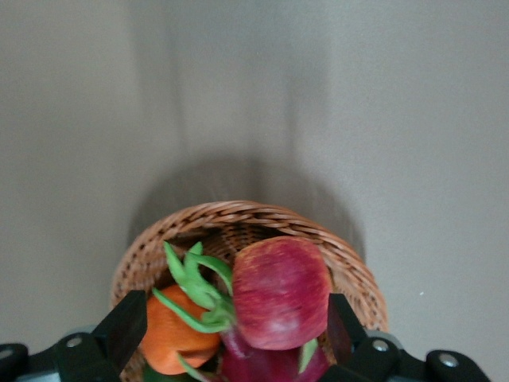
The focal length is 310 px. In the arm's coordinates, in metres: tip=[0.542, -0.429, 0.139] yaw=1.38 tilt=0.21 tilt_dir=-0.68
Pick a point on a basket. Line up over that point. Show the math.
Basket: pixel (227, 235)
Going straight down, the gripper lands at: (245, 277)
Gap right in the picture ≈ -0.025 m
Gap up in the picture ≈ 0.001 m
Picture right, in the arm's axes = (cos(yaw), sin(yaw)) = (cos(1.38), sin(1.38)) = (0.190, 0.982)
Picture up, in the arm's axes = (-sin(yaw), cos(yaw)) = (-0.982, 0.190)
Move = gap right × picture right + gap up × picture up = -0.025 × (0.190, 0.982) + 0.001 × (-0.982, 0.190) = (-0.006, -0.024) m
New position = tip + move = (0.542, -0.429) + (-0.006, -0.024) = (0.536, -0.453) m
Distance to move = √((-0.006)² + (-0.024)²) = 0.025 m
Lined up before the move (within 0.02 m)? 0.025 ≥ 0.02, so no
